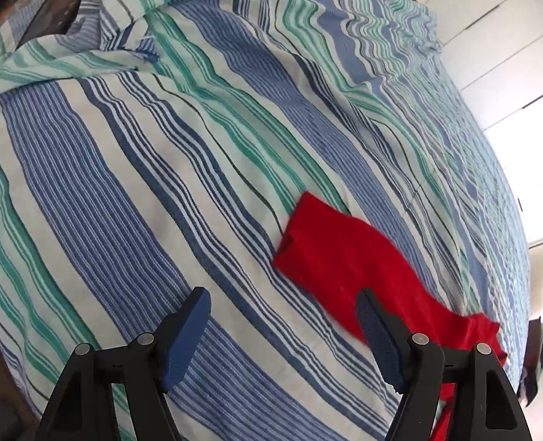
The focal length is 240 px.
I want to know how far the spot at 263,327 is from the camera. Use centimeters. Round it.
Depth: 12 cm.

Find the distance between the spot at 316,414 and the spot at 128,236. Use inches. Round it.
Looks like 6 in.

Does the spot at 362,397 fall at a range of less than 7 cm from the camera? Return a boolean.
False

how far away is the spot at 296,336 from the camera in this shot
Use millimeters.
The camera is 131 mm from the spot at 296,336.

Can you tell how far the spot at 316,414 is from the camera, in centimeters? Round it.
Approximately 11 cm.

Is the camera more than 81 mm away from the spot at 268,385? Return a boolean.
True

